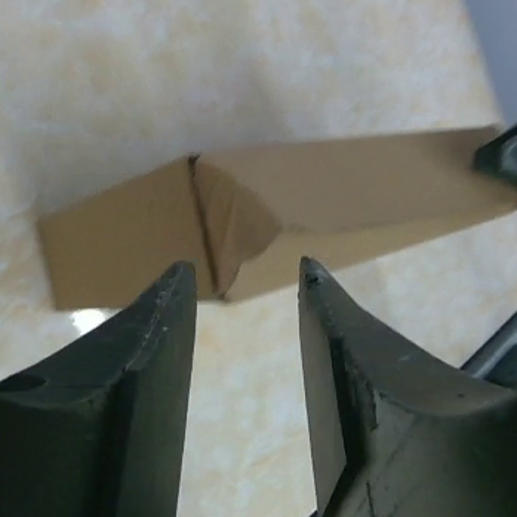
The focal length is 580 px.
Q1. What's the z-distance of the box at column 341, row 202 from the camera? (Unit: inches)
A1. 10

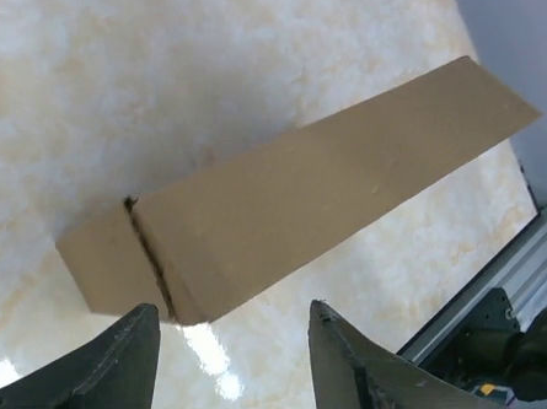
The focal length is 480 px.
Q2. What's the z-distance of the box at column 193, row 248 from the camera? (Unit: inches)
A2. 8

